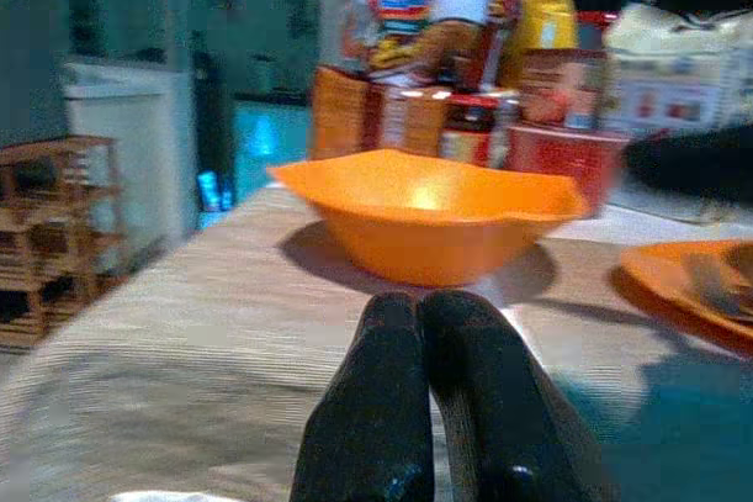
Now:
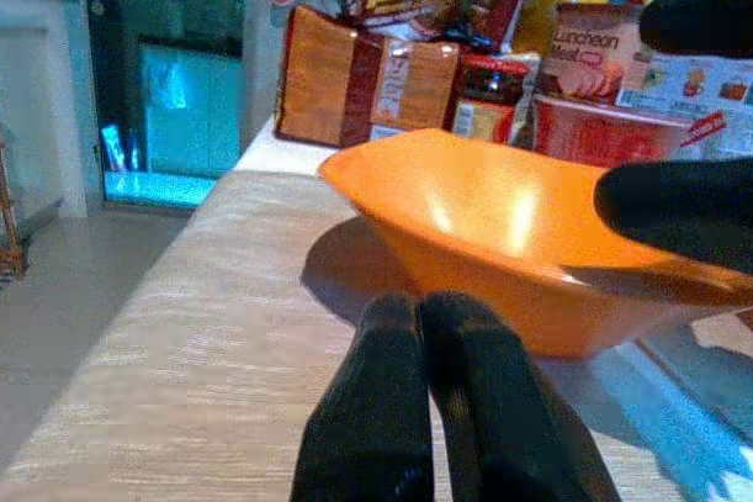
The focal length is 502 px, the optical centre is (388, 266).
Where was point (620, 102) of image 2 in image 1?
[572, 125]
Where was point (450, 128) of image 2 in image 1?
[438, 153]
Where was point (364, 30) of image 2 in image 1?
[370, 81]
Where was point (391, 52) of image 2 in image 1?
[391, 96]
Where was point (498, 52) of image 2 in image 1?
[477, 91]
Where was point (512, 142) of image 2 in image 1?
[493, 162]
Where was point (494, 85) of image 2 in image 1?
[472, 117]
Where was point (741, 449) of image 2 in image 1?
hidden
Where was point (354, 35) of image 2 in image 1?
[363, 85]
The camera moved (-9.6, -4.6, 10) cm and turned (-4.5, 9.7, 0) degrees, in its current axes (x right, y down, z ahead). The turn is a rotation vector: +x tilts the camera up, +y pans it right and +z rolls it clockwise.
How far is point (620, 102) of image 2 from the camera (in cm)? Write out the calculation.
In image 1: (572, 125)
Lens distortion: small
Corrected for the turn = (572, 125) rotated by (4.5, -9.7, 0) degrees = (484, 89)
Disparity in x = 484 − 620 = -136 px
Pixels from centre = 484 − 388 = 96 px
Depth = (focal length × move right − pixels from centre × move ahead) ÷ disparity = (502 × (-9.6) − 96 × 10) ÷ (-136) = (-4819.2 − 960) ÷ (-136) = -5779.2 ÷ (-136) = 42.5 cm
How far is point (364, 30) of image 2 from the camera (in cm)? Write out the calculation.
In image 1: (370, 81)
Lens distortion: small
Corrected for the turn = (370, 81) rotated by (4.5, -9.7, 0) degrees = (281, 30)
Disparity in x = 281 − 364 = -83 px
Pixels from centre = 281 − 388 = -107 px
Depth = (focal length × move right − pixels from centre × move ahead) ÷ disparity = (502 × (-9.6) − (-107) × 10) ÷ (-83) = (-4819.2 − (-1070)) ÷ (-83) = -3749.2 ÷ (-83) = 45.2 cm
